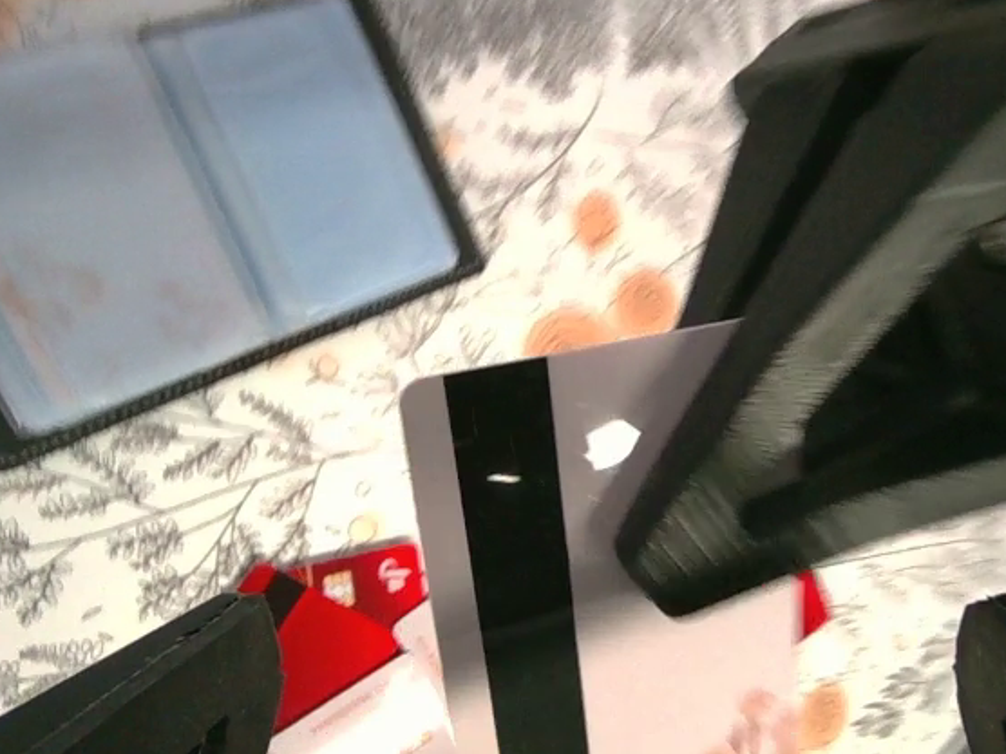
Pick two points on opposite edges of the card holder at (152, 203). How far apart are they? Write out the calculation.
Actual size ≈ 9.9 cm
Edge pixels: (77, 44), (216, 378)
Size in pixels = sqrt((216 - 77)^2 + (378 - 44)^2) = 362 px
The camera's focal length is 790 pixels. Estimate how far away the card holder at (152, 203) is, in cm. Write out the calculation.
Distance = focal length * actual size / size in pixels = 790 * 9.9 / 362 = 21.6 cm
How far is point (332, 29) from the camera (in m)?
0.254
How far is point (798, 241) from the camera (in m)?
0.103
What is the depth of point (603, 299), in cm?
30.7
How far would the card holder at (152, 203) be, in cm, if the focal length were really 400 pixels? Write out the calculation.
Distance = focal length * actual size / size in pixels = 400 * 9.9 / 362 = 10.9 cm
